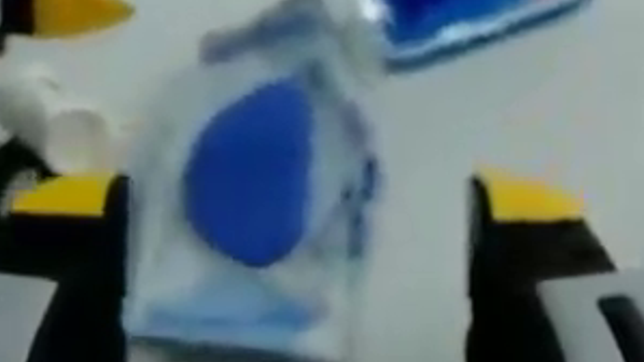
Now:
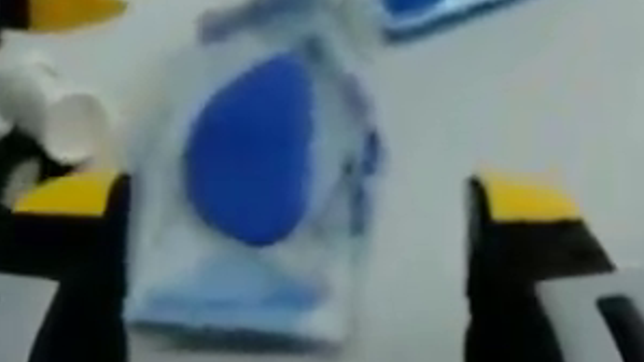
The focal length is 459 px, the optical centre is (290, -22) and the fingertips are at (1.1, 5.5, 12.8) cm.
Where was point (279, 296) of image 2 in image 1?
[277, 315]
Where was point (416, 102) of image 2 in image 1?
[417, 131]
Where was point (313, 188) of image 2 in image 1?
[312, 212]
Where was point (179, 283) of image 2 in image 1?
[177, 300]
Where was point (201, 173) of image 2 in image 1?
[200, 194]
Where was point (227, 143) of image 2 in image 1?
[227, 165]
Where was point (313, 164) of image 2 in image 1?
[312, 190]
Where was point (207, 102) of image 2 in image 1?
[208, 123]
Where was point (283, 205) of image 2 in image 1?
[281, 228]
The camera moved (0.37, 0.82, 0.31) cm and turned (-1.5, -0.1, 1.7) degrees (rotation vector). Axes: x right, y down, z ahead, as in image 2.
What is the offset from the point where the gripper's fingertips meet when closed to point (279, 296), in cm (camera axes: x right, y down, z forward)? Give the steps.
Same point in image 1: (277, 315)
Lens distortion: too large to triangulate
Depth ≈ 15.9 cm
Right of the camera ≈ -0.5 cm
Down from the camera ≈ 13.4 cm
Offset = (right, down, depth) - fingertips = (-0.5, 13.4, 15.9) - (1.1, 5.5, 12.8) = (-1.6, 7.9, 3.1) cm
Between the fingers? no
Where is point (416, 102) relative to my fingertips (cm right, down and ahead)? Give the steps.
Same point in image 1: (417, 131)
Lens distortion: too large to triangulate
Depth ≈ 21.7 cm
Right of the camera ≈ 6.3 cm
Down from the camera ≈ 6.2 cm
Offset = (right, down, depth) - fingertips = (6.3, 6.2, 21.7) - (1.1, 5.5, 12.8) = (5.2, 0.7, 8.9) cm
Between the fingers? no
